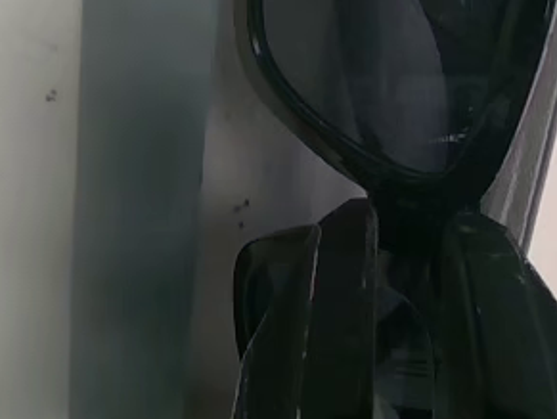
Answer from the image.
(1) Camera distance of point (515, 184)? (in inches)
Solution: 5.7 inches.
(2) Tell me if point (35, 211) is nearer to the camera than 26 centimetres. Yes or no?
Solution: Yes.
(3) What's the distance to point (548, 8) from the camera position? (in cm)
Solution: 9.5 centimetres.
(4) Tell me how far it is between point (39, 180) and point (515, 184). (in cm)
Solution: 9.7 centimetres.
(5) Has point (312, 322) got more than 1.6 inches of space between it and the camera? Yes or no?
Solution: Yes.
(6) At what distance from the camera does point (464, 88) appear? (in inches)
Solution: 4.2 inches.
